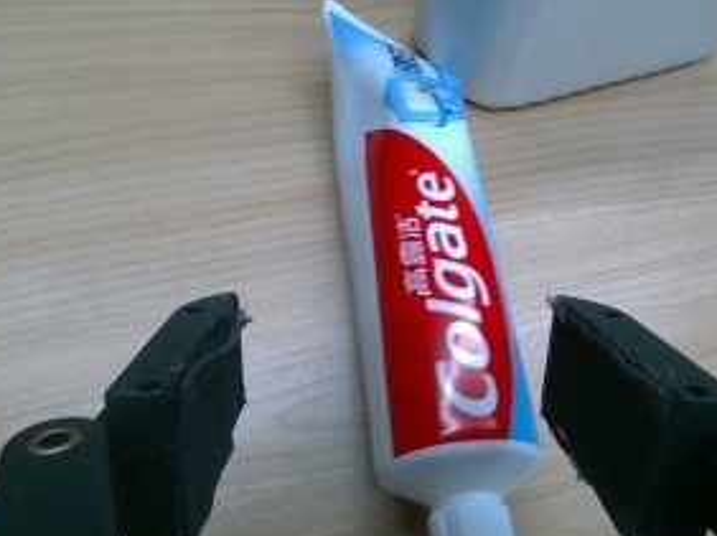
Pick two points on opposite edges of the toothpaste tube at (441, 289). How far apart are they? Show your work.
Physical size ≈ 3.9 cm
Edge pixels: (354, 301), (503, 282)
Size in pixels = sqrt((503 - 354)^2 + (301 - 282)^2) = 150 px
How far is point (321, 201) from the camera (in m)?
0.20
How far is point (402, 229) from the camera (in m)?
0.14
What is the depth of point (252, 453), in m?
0.15
